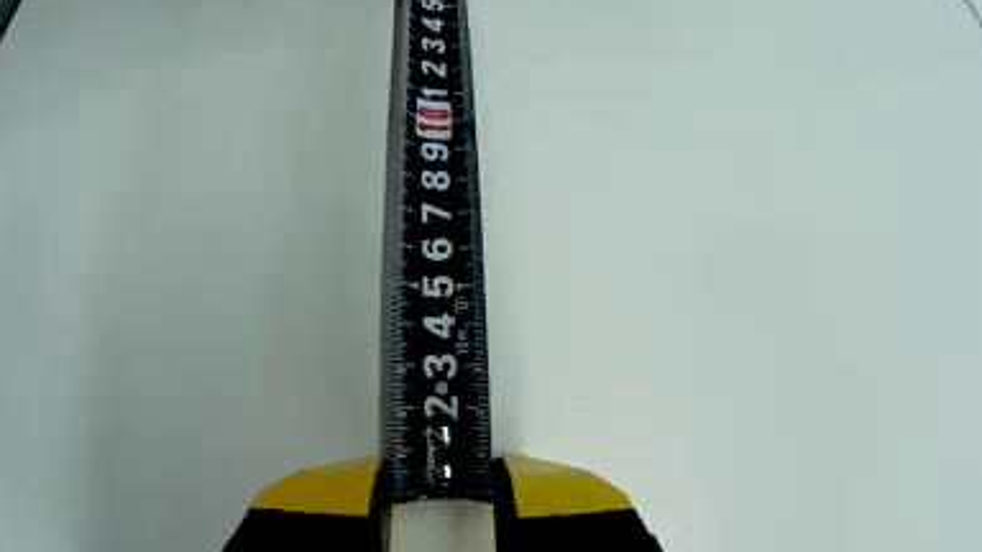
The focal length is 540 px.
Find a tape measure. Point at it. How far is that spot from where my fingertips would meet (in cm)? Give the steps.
Where the fingertips would meet: pixel (442, 453), depth ≈ 12.5 cm
Tape measure: pixel (438, 402), depth ≈ 11.3 cm
Ahead = object depth − fingertip depth = 11.3 − 12.5 = -1.2 cm
Right of the fingertips ≈ -0.1 cm
Down from the fingertips ≈ -1.9 cm
Distance = √(ahead² + right² + down²) = √((-1.2)² + (-0.1)² + (-1.9)²) = 2.2 cm
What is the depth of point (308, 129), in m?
0.170
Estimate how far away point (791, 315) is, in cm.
13.6
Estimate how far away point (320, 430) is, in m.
0.131
